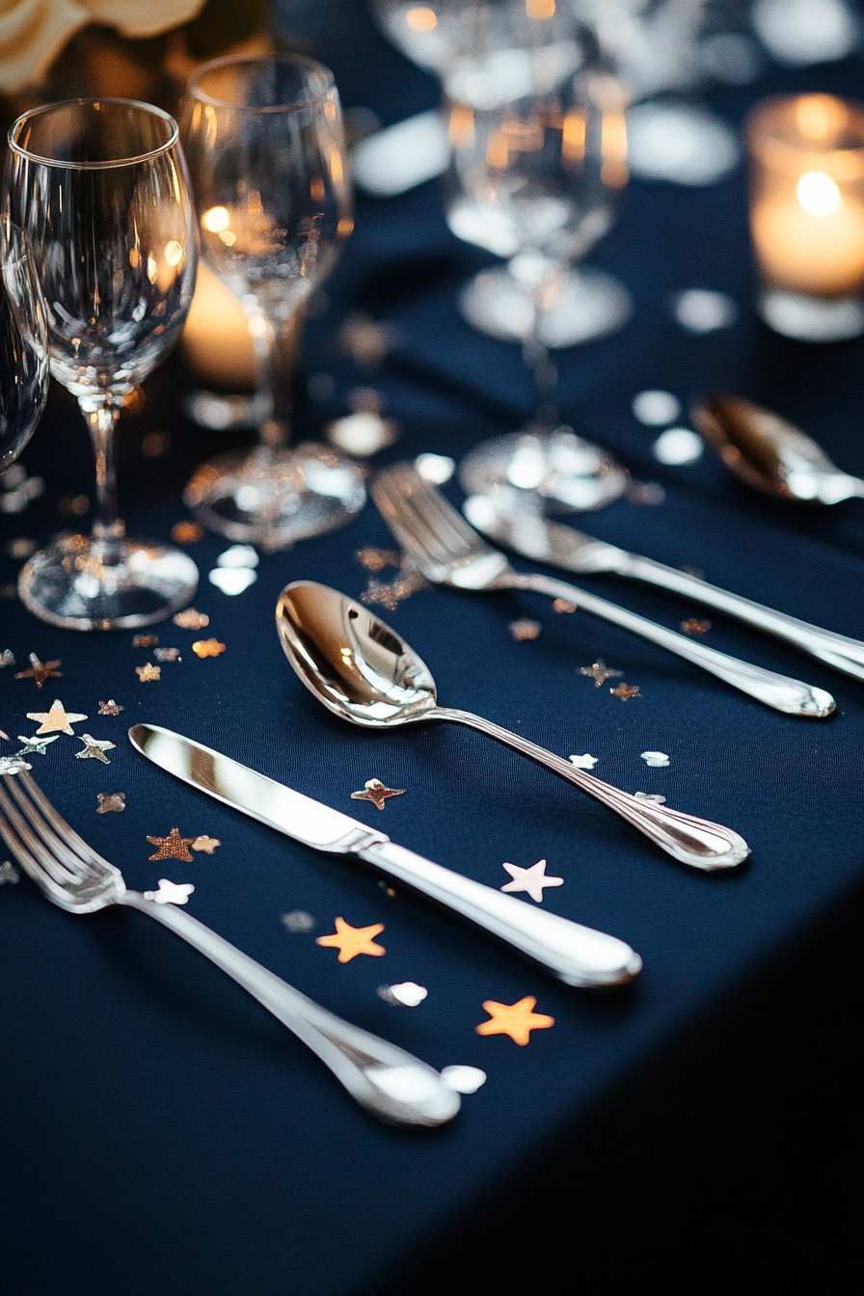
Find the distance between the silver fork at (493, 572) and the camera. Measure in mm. 680 mm
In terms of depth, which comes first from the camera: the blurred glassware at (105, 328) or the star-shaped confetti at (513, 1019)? the star-shaped confetti
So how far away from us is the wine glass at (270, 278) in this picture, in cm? 69 cm
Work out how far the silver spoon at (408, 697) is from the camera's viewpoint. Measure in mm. 619 mm
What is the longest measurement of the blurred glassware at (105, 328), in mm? 171 mm
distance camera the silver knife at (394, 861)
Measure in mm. 552 mm
